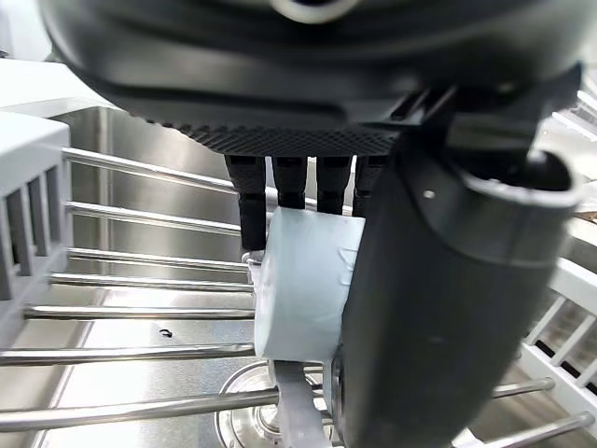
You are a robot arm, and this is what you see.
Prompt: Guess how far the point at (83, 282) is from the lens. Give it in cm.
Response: ~16.0 cm.

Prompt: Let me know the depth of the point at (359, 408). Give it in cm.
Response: ~6.3 cm.

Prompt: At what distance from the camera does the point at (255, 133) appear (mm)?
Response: ~69 mm.

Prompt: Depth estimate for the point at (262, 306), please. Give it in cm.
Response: ~10.6 cm.

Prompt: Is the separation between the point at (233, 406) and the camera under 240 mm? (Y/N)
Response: Y.

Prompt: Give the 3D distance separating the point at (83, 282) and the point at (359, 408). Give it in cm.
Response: ~17.2 cm.

